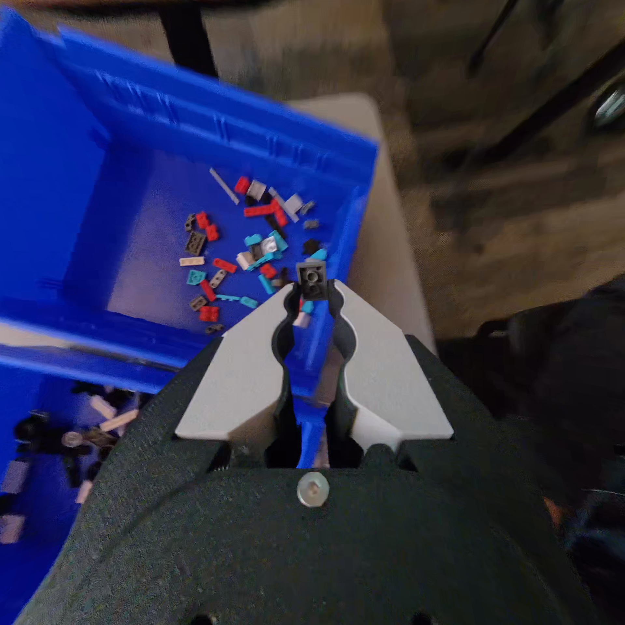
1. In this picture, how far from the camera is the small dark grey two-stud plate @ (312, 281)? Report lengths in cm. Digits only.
14.0
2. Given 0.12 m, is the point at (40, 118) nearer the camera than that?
Nope
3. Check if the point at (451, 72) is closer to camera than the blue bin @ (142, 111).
Nope
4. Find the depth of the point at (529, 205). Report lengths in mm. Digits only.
1262
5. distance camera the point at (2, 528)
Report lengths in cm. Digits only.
24.6
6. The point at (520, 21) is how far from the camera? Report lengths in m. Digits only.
1.291
